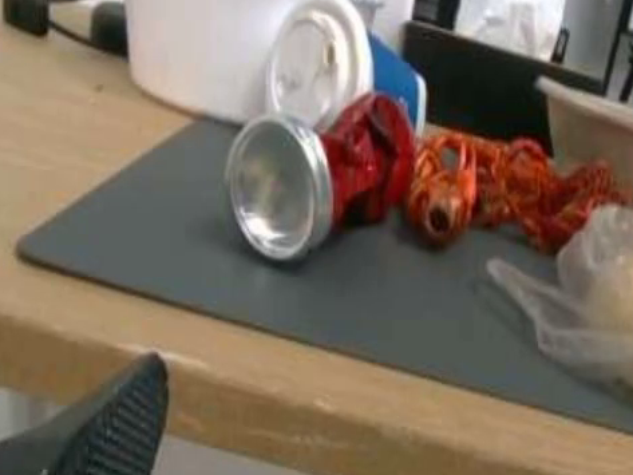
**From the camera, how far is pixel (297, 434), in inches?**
around 8.5 inches

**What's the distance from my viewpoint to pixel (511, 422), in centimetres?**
around 22.8 centimetres

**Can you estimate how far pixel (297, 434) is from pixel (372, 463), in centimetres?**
around 2.6 centimetres

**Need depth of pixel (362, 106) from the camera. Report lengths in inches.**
around 14.0 inches

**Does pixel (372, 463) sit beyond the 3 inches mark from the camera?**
yes

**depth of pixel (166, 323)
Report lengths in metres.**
around 0.239 metres

